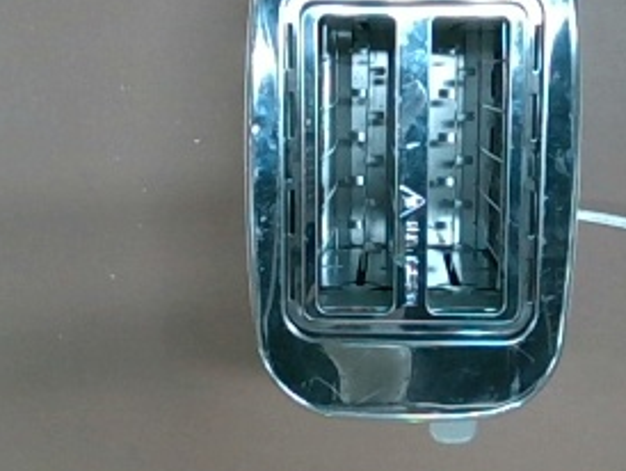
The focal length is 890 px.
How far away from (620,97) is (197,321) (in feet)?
1.052

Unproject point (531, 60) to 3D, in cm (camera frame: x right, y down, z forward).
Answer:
(10.1, -8.1, 39.6)

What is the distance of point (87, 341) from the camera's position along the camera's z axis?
62.6 centimetres

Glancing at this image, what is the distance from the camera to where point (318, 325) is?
0.425 meters

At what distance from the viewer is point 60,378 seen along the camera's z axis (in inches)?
24.92

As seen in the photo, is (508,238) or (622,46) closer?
(508,238)

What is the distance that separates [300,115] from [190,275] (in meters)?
0.234

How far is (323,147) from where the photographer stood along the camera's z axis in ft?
1.365

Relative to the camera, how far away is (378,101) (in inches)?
18.04

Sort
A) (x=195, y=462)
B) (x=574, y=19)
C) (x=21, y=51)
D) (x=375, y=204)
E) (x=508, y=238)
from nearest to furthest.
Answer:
(x=574, y=19)
(x=508, y=238)
(x=375, y=204)
(x=21, y=51)
(x=195, y=462)

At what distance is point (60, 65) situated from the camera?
59.3cm

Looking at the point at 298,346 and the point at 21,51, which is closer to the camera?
the point at 298,346

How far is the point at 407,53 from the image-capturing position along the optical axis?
0.397 metres

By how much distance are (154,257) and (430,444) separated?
9.02 inches

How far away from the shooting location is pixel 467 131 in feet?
1.571

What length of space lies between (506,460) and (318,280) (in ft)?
0.862

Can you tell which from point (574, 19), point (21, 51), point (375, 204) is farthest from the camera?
point (21, 51)

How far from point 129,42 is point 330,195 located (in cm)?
22.2

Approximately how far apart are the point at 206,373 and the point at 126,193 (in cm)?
13.5

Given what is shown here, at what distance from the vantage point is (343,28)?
1.392 ft

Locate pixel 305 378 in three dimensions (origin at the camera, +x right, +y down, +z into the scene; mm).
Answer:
(-3, 67, 429)

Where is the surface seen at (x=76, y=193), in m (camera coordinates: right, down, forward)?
(-0.158, -0.029, 0.608)
